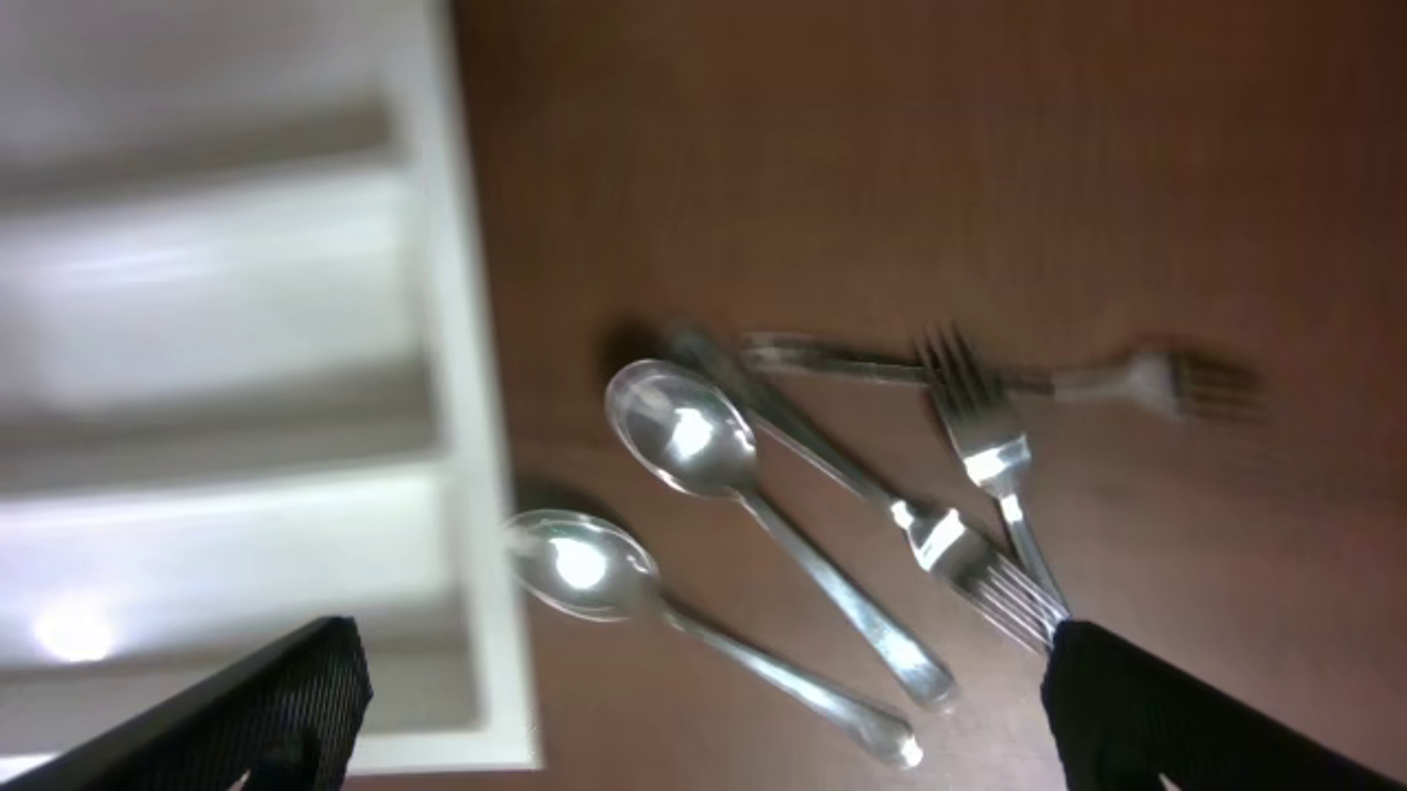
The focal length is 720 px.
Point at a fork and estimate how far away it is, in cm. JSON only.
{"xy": [979, 418], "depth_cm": 28.6}
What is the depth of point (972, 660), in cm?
29.7
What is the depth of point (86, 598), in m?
0.32
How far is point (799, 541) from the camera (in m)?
0.30
